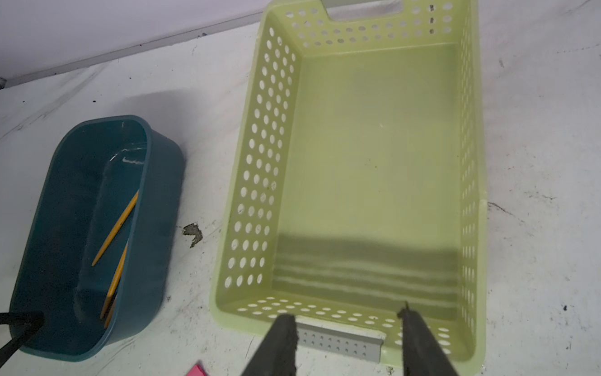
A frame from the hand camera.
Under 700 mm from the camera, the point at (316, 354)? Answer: yes
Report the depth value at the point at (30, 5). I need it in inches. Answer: about 19.5 in
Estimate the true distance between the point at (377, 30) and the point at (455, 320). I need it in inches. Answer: about 10.9 in
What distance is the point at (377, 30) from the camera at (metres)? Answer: about 0.308 m
